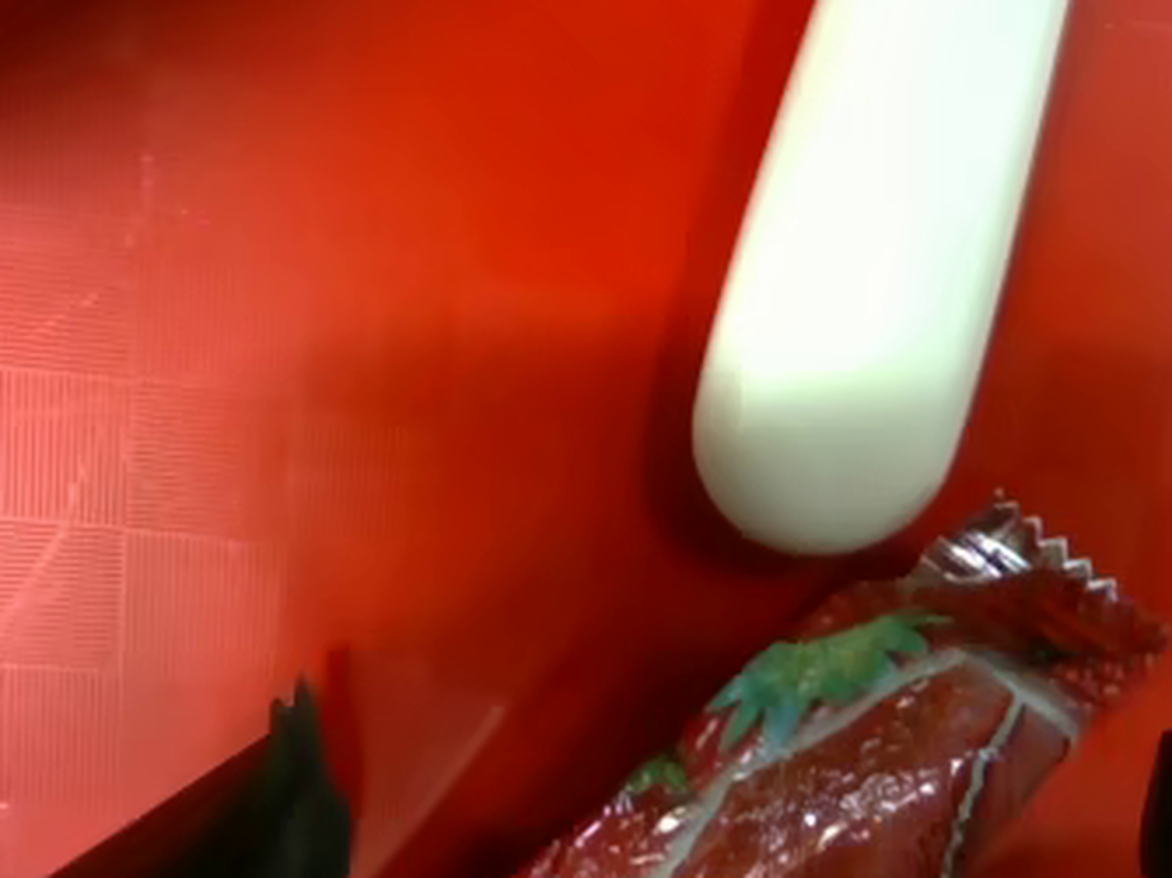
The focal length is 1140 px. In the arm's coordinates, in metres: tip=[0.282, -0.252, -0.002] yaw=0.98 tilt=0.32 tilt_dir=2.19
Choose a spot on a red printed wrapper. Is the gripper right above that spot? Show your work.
Red printed wrapper: pixel (830, 753)
Going straight down, the gripper lands at: (732, 788)
Gap right in the image ≈ 0.007 m
Gap up in the image ≈ 0.005 m
Image right, in the arm's axes = (cos(yaw), sin(yaw)) = (cos(0.98), sin(0.98)) = (0.557, 0.830)
Image up, in the arm's axes = (-sin(yaw), cos(yaw)) = (-0.830, 0.557)
Move = gap right × image right + gap up × image up = 0.007 × (0.557, 0.830) + 0.005 × (-0.830, 0.557) = (0.000, 0.009) m
Goal = tip + move = (0.282, -0.252) + (0.000, 0.009) = (0.282, -0.243) m
Distance to move = √(0.000² + 0.009²) = 0.009 m
Lined up (within 0.02 m)? 0.009 < 0.02, so yes
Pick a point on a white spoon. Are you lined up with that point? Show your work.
White spoon: pixel (900, 145)
Going straight down, the gripper lands at: (732, 788)
Gap right in the image ≈ 0.012 m
Gap up in the image ≈ 0.052 m
Image right, in the arm's axes = (cos(yaw), sin(yaw)) = (cos(0.98), sin(0.98)) = (0.557, 0.830)
Image up, in the arm's axes = (-sin(yaw), cos(yaw)) = (-0.830, 0.557)
Move = gap right × image right + gap up × image up = 0.012 × (0.557, 0.830) + 0.052 × (-0.830, 0.557) = (-0.036, 0.039) m
Goal = tip + move = (0.282, -0.252) + (-0.036, 0.039) = (0.246, -0.213) m
Distance to move = √((-0.036)² + 0.039²) = 0.053 m
Lined up (within 0.02 m)? 0.053 ≥ 0.02, so no
